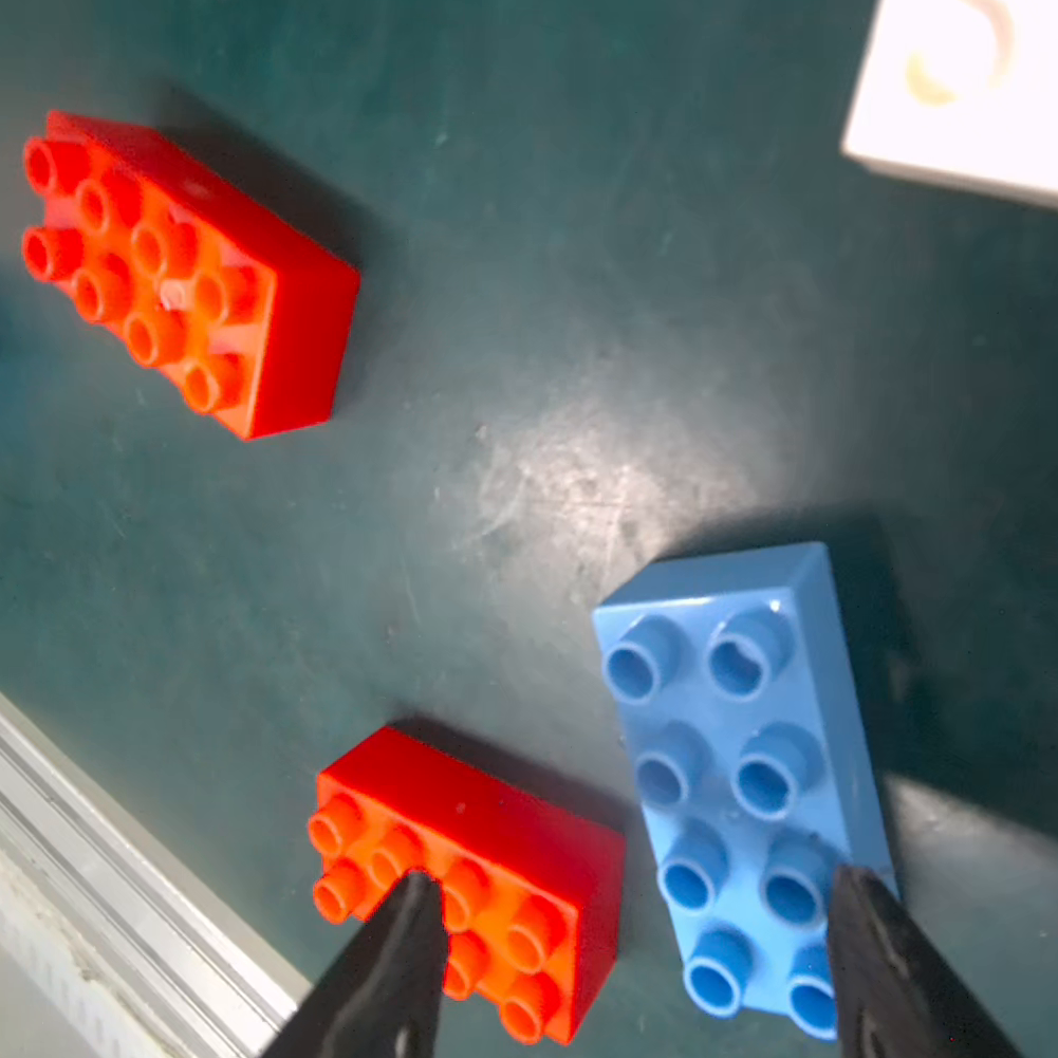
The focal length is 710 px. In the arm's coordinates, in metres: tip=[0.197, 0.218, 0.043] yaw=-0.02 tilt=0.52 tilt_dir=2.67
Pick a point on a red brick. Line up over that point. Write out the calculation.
Red brick: pixel (476, 879)
Where the gripper would land: (685, 852)
Gap right in the picture ~ -0.042 m
Gap up in the picture ~ -0.022 m
Picture right, in the arm's axes = (cos(yaw), sin(yaw)) = (cos(-0.02), sin(-0.02)) = (1.000, -0.020)
Picture up, in the arm's axes = (-sin(yaw), cos(yaw)) = (0.020, 1.000)
Move = gap right * picture right + gap up * picture up = -0.042 * (1.000, -0.020) + (-0.022) * (0.020, 1.000) = (-0.042, -0.021) m
New position = tip + move = (0.197, 0.218) + (-0.042, -0.021) = (0.155, 0.197) m
Distance to move = sqrt((-0.042)**2 + (-0.021)**2) = 0.047 m
Already lined up (within 0.02 m)? 0.047 >= 0.02, so no
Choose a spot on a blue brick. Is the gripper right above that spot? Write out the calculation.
Blue brick: pixel (740, 768)
Where the gripper would land: (685, 852)
Gap right in the picture ~ 0.009 m
Gap up in the picture ~ 0.016 m
Picture right, in the arm's axes = (cos(yaw), sin(yaw)) = (cos(-0.02), sin(-0.02)) = (1.000, -0.020)
Picture up, in the arm's axes = (-sin(yaw), cos(yaw)) = (0.020, 1.000)
Move = gap right * picture right + gap up * picture up = 0.009 * (1.000, -0.020) + 0.016 * (0.020, 1.000) = (0.009, 0.016) m
New position = tip + move = (0.197, 0.218) + (0.009, 0.016) = (0.206, 0.234) m
Distance to move = sqrt(0.009**2 + 0.016**2) = 0.018 m
Lined up (within 0.02 m)? 0.018 < 0.02, so yes
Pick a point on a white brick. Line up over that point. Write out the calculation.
White brick: pixel (1057, 55)
Where the gripper would land: (685, 852)
Gap right in the picture ~ 0.036 m
Gap up in the picture ~ 0.097 m
Picture right, in the arm's axes = (cos(yaw), sin(yaw)) = (cos(-0.02), sin(-0.02)) = (1.000, -0.020)
Picture up, in the arm's axes = (-sin(yaw), cos(yaw)) = (0.020, 1.000)
Move = gap right * picture right + gap up * picture up = 0.036 * (1.000, -0.020) + 0.097 * (0.020, 1.000) = (0.038, 0.096) m
New position = tip + move = (0.197, 0.218) + (0.038, 0.096) = (0.235, 0.314) m
Distance to move = sqrt(0.038**2 + 0.096**2) = 0.103 m
Already lined up (within 0.02 m)? 0.103 >= 0.02, so no
